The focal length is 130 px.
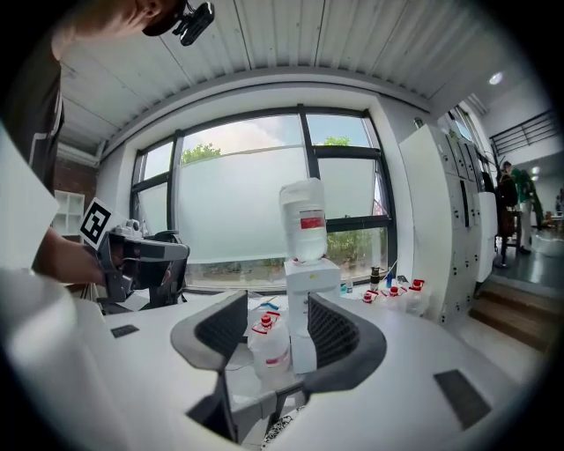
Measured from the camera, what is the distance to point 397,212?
1.167 meters

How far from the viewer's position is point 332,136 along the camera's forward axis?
139.2 centimetres

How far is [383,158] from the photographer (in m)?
1.225

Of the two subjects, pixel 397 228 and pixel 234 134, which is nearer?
pixel 397 228

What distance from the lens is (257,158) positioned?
1.385m

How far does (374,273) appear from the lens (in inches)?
43.47

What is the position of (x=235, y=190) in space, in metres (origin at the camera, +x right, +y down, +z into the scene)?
(-0.467, -0.407, 1.393)

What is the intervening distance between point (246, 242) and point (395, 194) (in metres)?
1.735

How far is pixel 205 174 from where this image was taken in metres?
1.413

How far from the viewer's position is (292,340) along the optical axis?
67.8 centimetres

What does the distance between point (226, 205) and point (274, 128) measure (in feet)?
3.574

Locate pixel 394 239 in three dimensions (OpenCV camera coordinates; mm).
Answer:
(1314, 128, 1232)

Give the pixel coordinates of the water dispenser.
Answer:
(310,280)

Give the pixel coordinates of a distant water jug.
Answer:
(266,345)

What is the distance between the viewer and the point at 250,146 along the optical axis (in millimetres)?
1390

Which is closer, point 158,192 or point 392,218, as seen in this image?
point 392,218

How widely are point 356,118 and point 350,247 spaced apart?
5.766ft

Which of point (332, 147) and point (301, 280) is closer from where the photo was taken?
point (301, 280)

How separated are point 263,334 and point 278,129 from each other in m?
1.959
